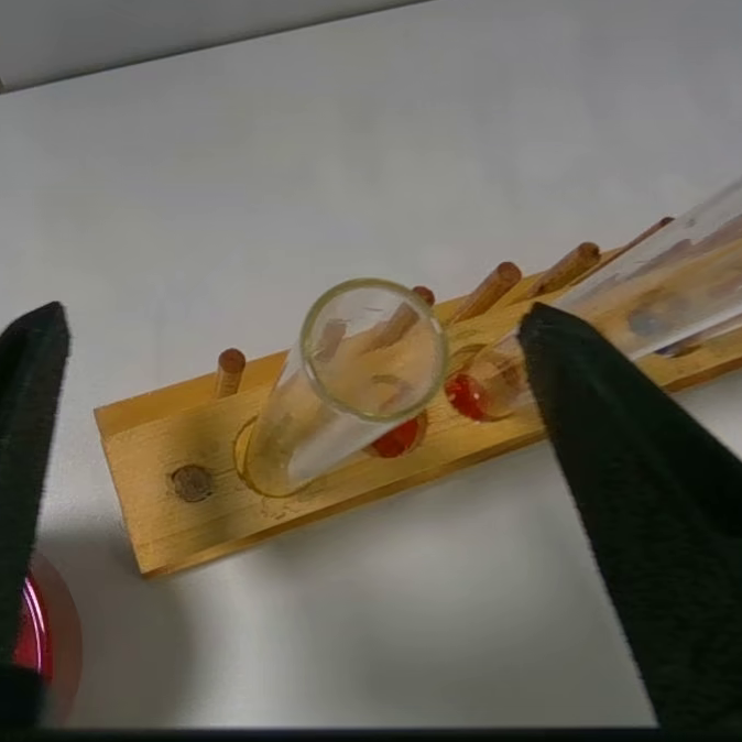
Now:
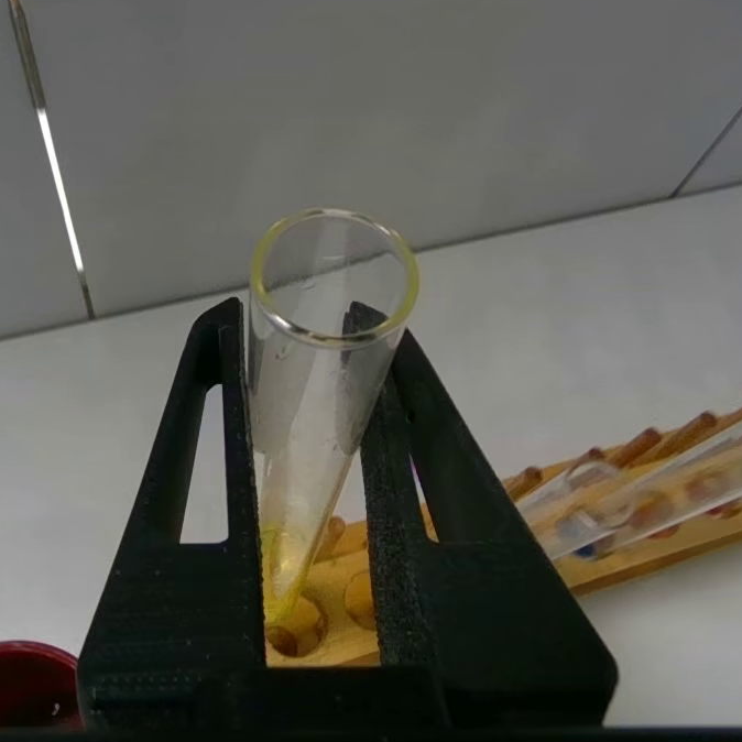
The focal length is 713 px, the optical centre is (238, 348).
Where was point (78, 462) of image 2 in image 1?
out of view
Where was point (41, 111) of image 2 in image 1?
out of view
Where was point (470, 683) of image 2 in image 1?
on the gripper
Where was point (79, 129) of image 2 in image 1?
out of view
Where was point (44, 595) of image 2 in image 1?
out of view
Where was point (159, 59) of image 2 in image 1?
out of view
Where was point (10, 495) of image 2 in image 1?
out of view
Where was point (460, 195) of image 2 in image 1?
out of view
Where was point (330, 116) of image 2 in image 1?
out of view
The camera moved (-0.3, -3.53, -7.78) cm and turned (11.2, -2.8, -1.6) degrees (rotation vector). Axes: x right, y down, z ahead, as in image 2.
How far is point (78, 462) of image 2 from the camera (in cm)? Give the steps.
In image 1: out of view, so can't triangulate
Estimated depth ≈ 36.2 cm
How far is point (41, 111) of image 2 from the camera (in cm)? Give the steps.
In image 1: out of view, so can't triangulate
Estimated depth ≈ 27.8 cm
